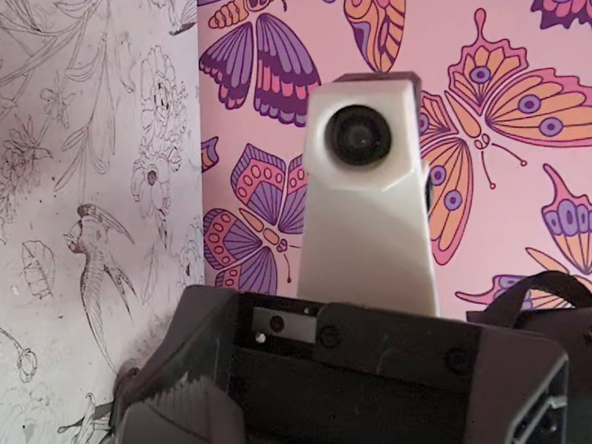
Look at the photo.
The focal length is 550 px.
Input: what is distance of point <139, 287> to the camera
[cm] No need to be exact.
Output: 50 centimetres.
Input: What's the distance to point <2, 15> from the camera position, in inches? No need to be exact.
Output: 12 inches.
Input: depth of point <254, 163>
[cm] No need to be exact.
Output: 74 centimetres.
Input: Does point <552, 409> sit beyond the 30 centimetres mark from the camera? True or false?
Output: False.
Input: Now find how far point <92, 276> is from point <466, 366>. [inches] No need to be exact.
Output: 12 inches.
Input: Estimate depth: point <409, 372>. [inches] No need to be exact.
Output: 8 inches.
